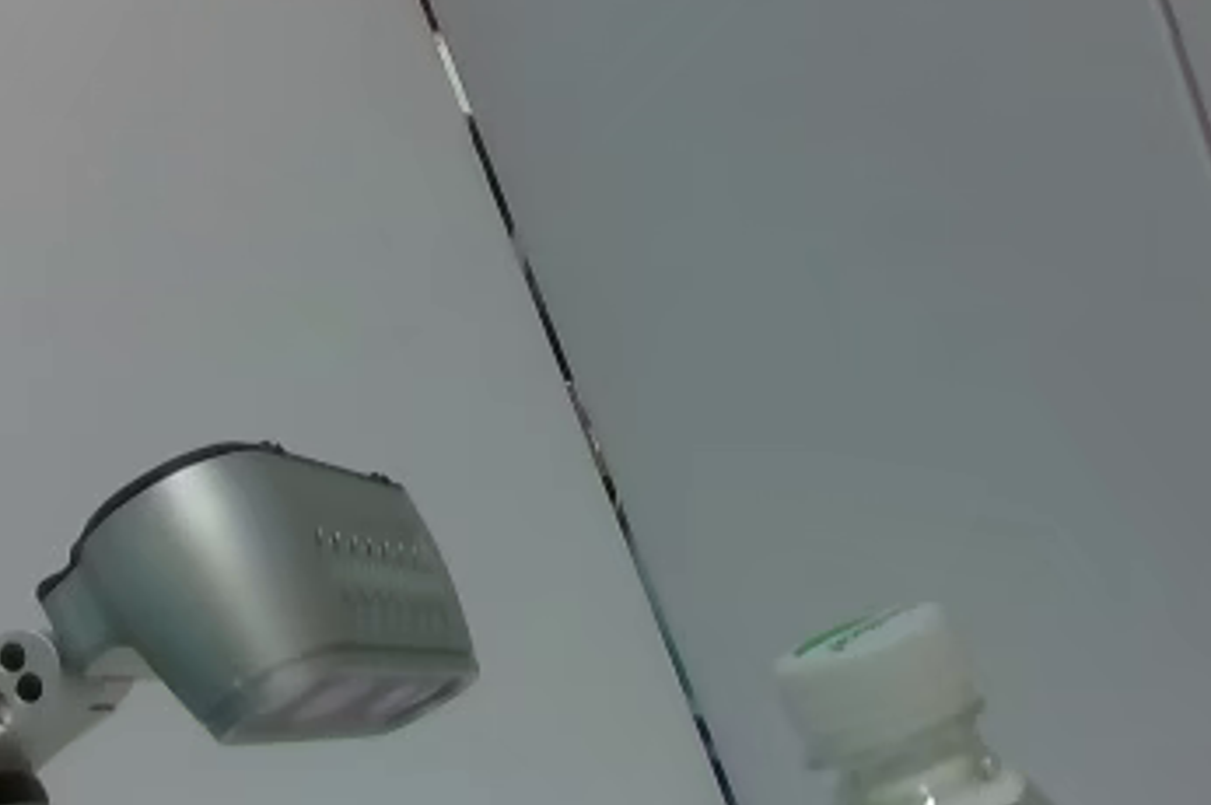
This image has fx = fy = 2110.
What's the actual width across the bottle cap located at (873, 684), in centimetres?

2 cm

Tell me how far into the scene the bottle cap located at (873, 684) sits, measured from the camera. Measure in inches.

14 in

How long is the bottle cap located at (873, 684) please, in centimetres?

3 cm

